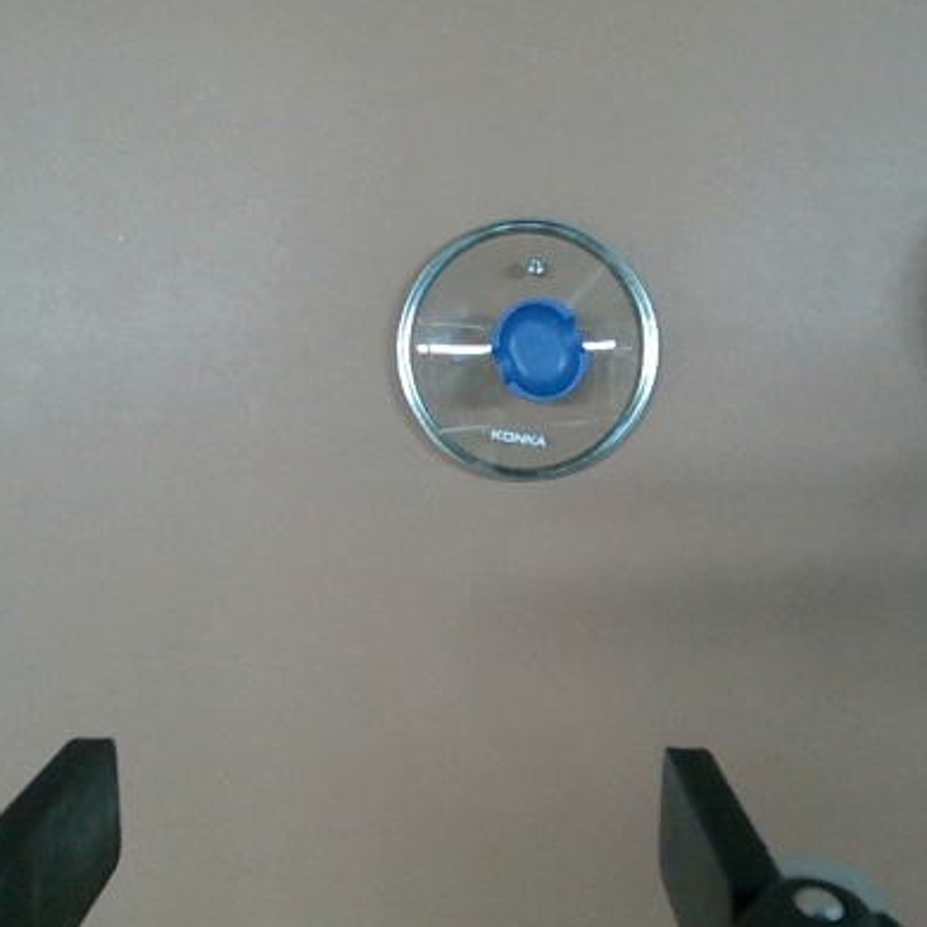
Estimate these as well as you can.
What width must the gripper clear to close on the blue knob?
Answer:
Just about 0.054 metres.
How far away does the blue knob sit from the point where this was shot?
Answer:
It's roughly 0.565 metres from the lens.
